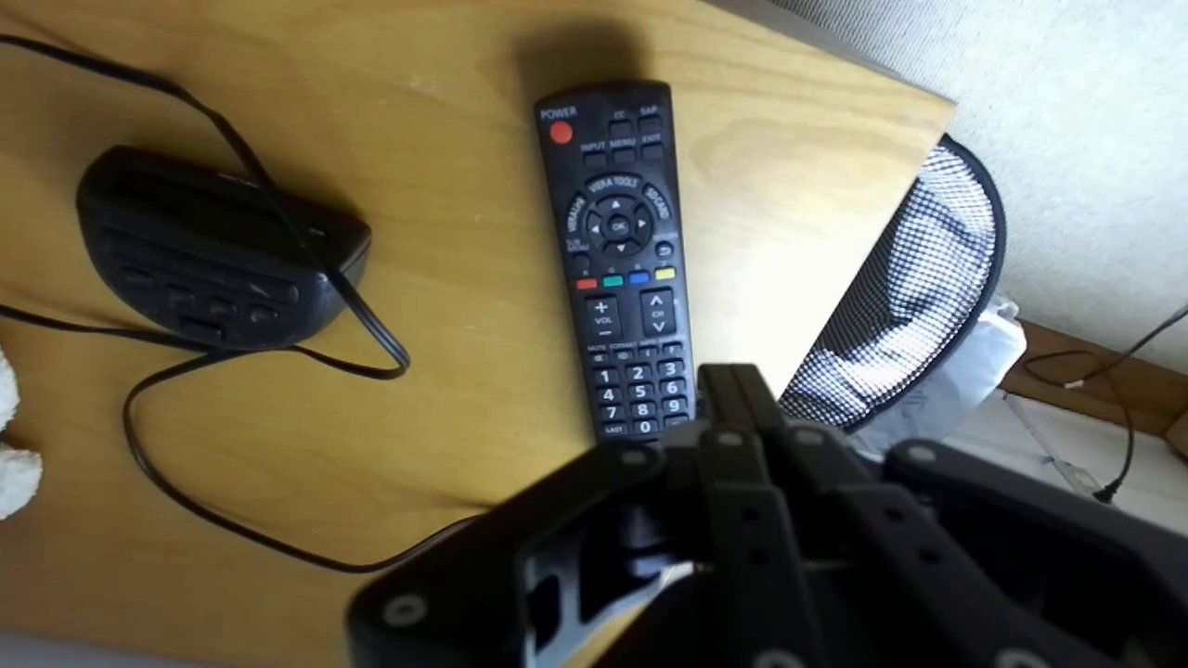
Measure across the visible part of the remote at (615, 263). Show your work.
Physical size: about 4.8 cm
Opposite edges: (564, 270), (683, 256)
Size in pixels = sqrt((683 - 564)^2 + (270 - 256)^2) = 120 px
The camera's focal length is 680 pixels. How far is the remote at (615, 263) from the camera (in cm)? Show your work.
Distance from the camera = focal length * physical size / size in pixels = 680 * 4.8 / 120 = 27.2 cm
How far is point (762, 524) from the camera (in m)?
0.10
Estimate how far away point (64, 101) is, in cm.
26.3
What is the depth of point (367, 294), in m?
0.30
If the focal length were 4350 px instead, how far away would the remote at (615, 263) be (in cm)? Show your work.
Distance from the camera = focal length * physical size / size in pixels = 4350 * 4.8 / 120 = 174.0 cm
